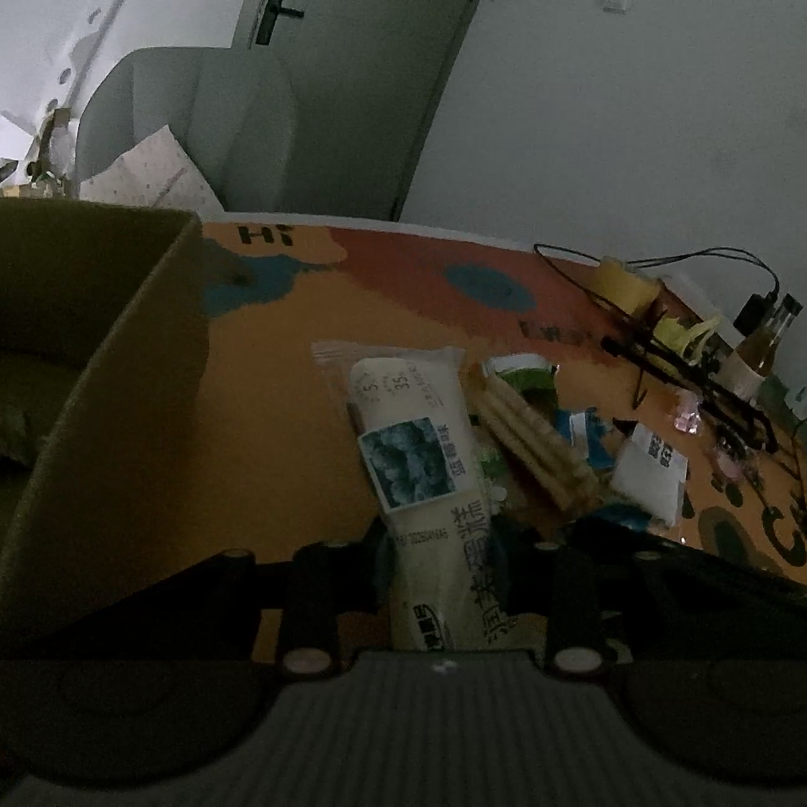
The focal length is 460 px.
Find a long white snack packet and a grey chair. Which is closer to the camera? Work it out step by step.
Long white snack packet: pixel (414, 460), depth ≈ 14.5 cm
Grey chair: pixel (193, 125), depth ≈ 70.4 cm
Compare the depths: 14.5 < 70.4
Closer to the camera: long white snack packet
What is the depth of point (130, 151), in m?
0.626
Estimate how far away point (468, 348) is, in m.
0.341
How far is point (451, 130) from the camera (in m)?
1.534
